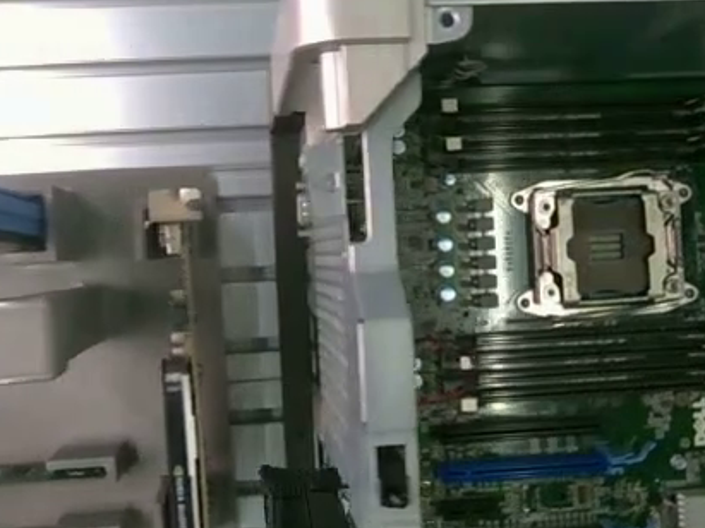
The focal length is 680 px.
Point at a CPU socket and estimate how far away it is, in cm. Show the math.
Pixel: (606, 234)
Opposite edges: (532, 249), (680, 241)
Size in the image = sqrt((680 - 532)^2 + (249 - 241)^2) = 148 px
Actual size: about 8.4 cm
Depth = focal length * actual size / size in the image = 680 * 8.4 / 148 = 38.6 cm
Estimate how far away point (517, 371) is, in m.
0.366
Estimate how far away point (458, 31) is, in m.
0.220
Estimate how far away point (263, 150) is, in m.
0.382
